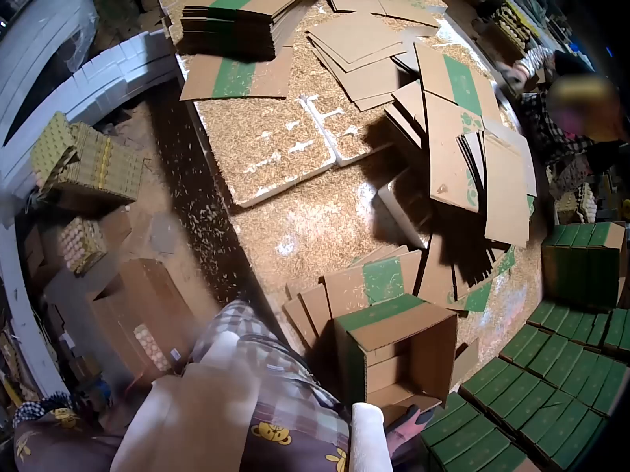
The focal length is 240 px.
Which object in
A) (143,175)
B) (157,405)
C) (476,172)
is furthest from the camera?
(143,175)

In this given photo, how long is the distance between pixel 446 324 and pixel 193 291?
128.0cm

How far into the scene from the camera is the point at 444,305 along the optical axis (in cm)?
54.2

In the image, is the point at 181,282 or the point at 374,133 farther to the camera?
the point at 181,282

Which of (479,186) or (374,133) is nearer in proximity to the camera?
(479,186)

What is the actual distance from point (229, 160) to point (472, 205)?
0.524 metres

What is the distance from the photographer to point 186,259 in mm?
1223

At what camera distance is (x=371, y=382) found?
519 millimetres

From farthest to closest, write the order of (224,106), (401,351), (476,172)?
(401,351)
(224,106)
(476,172)

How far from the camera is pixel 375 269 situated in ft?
1.750

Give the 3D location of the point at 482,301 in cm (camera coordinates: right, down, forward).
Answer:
(49.0, 18.6, 55.4)

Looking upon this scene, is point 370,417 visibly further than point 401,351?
No

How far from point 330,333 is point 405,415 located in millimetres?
255

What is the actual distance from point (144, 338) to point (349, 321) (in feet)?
3.683

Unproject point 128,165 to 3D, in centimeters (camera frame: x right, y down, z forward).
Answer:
(-105.1, -41.3, 103.1)

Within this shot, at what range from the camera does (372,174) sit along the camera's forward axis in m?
0.603

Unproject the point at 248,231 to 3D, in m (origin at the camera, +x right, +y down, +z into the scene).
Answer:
(-0.153, -0.010, 0.544)

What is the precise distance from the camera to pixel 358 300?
1.730 ft

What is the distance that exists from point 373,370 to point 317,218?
40.4cm

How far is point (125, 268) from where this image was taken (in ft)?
2.955

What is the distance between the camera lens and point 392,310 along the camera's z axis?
468 millimetres

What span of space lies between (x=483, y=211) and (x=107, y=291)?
57.66 inches

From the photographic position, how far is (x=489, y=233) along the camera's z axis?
395 mm
